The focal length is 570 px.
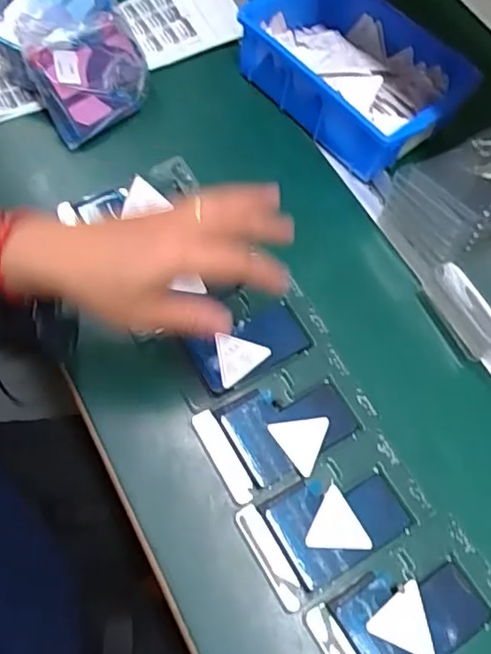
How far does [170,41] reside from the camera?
57.8 cm

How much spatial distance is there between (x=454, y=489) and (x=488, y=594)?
8.1 cm

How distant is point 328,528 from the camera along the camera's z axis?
0.40 meters

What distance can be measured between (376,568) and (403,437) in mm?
112

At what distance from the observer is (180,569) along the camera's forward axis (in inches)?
15.20

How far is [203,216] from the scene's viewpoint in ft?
1.18

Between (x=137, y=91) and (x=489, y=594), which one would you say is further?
(x=137, y=91)

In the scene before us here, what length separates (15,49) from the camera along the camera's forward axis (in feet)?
1.67

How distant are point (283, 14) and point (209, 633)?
541 mm

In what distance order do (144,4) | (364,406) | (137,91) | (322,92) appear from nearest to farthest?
(364,406) < (322,92) < (137,91) < (144,4)

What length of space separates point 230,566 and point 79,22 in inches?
18.52

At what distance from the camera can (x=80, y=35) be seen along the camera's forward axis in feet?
1.63

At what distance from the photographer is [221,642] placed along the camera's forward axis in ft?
1.22

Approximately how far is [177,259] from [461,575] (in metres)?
0.29

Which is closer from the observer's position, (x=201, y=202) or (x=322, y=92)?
(x=201, y=202)

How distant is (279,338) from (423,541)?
7.00 inches

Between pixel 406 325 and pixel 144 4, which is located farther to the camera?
pixel 144 4

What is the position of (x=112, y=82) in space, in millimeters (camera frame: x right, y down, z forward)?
(-121, -222, 515)

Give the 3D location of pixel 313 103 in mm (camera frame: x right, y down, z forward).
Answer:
(59, -196, 502)

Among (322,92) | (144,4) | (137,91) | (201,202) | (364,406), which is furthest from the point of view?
(144,4)

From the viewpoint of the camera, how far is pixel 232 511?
40.3cm

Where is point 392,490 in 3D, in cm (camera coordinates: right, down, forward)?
(10.5, 11.7, 41.3)

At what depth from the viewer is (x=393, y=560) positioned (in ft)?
1.30
